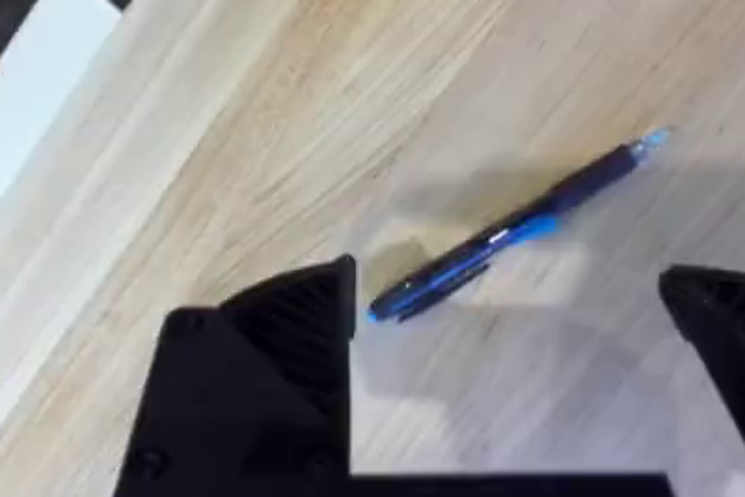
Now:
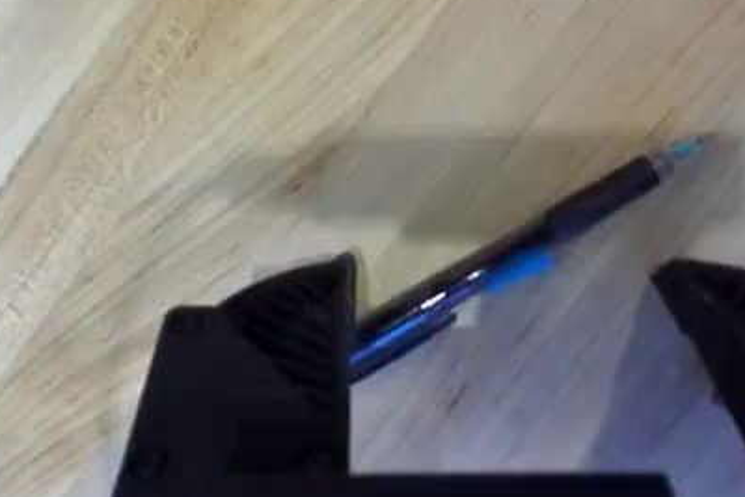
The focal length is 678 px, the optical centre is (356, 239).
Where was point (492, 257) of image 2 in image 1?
[514, 222]
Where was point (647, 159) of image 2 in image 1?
[626, 146]
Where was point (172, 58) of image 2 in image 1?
[288, 87]
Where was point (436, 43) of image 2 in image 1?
[474, 69]
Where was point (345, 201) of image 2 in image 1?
[409, 185]
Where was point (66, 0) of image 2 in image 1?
[216, 51]
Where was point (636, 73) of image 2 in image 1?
[622, 84]
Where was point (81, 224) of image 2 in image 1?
[226, 206]
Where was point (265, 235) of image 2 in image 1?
[353, 210]
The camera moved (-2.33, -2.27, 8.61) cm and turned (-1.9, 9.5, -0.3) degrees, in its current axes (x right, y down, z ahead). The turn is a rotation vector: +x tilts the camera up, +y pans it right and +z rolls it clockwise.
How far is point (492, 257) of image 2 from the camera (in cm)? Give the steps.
Same point in image 1: (514, 222)
Lens distortion: small
Without the rotation = (514, 222) rotated by (1.9, -9.5, 0.3) degrees = (399, 201)
Shift in x = 399 - 492 = -93 px
Pixels from centre = 399 - 356 = 43 px
Depth = (focal length * move right - pixels from centre * move ahead) / shift = (678 * (-2.33) - 43 * 8.61) / (-93) = (-1579.74 - 370.23) / (-93) = -1949.97 / (-93) = 21.0 cm
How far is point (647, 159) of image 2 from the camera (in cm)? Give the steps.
Same point in image 1: (626, 146)
Lens distortion: small
Without the rotation = (626, 146) rotated by (1.9, -9.5, 0.3) degrees = (504, 129)
Shift in x = 504 - 647 = -143 px
Pixels from centre = 504 - 356 = 148 px
Depth = (focal length * move right - pixels from centre * move ahead) / shift = (678 * (-2.33) - 148 * 8.61) / (-143) = (-1579.74 - 1274.28) / (-143) = -2854.02 / (-143) = 20.0 cm
